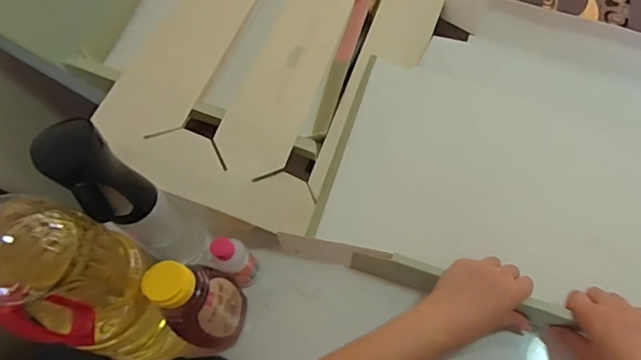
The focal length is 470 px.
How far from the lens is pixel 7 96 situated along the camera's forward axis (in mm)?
757

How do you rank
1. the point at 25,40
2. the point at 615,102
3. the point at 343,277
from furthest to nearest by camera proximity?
1. the point at 25,40
2. the point at 615,102
3. the point at 343,277

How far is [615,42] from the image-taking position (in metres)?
0.620

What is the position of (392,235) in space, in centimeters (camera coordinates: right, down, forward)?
(11.6, 9.0, 73.8)

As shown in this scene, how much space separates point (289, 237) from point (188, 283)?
0.155 m

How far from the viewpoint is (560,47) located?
2.098ft

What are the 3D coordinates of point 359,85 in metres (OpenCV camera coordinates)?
(0.054, -0.121, 0.620)

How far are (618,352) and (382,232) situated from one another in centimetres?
40.2

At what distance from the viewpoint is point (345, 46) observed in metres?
0.640

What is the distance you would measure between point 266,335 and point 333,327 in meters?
0.079

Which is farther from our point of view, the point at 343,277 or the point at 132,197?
the point at 343,277

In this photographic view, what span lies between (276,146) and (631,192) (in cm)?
52.8

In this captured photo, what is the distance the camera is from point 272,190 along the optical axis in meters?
0.573

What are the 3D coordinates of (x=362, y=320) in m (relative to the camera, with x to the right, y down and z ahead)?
(0.050, 0.168, 0.547)

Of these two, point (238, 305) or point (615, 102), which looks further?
point (615, 102)

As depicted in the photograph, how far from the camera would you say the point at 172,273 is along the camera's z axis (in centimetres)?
45.0

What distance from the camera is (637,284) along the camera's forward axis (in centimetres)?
63.0

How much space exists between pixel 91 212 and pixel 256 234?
0.224 metres

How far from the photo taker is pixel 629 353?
0.372 metres

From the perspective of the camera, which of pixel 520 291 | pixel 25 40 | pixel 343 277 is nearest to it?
pixel 520 291

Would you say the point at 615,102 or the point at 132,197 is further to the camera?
the point at 615,102

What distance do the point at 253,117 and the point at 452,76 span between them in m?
0.289

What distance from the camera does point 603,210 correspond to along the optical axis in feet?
2.196
